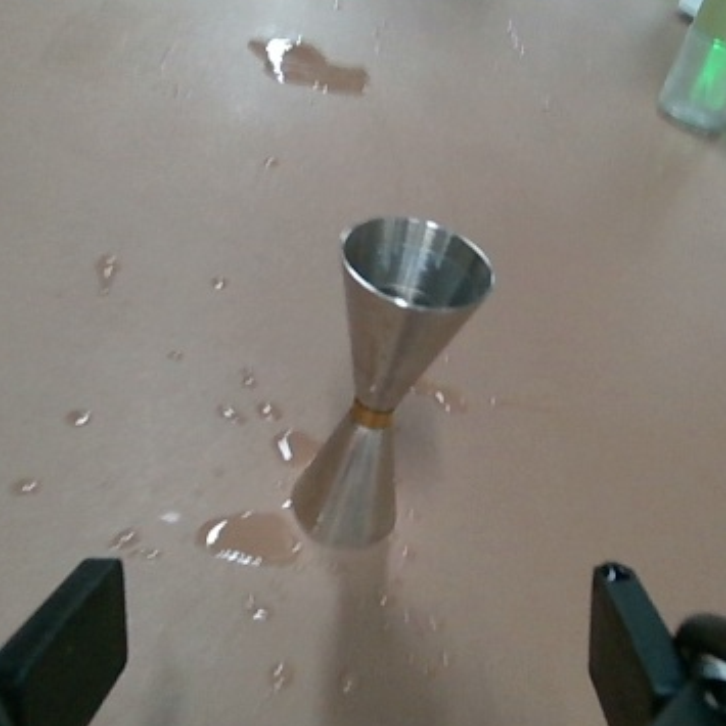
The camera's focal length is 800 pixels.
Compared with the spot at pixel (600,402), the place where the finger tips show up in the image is lower.
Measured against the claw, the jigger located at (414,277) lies right.
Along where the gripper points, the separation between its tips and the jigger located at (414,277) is 9.8 cm.
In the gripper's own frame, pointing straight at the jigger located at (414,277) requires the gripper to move up.
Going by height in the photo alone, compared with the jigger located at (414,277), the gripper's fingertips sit lower.
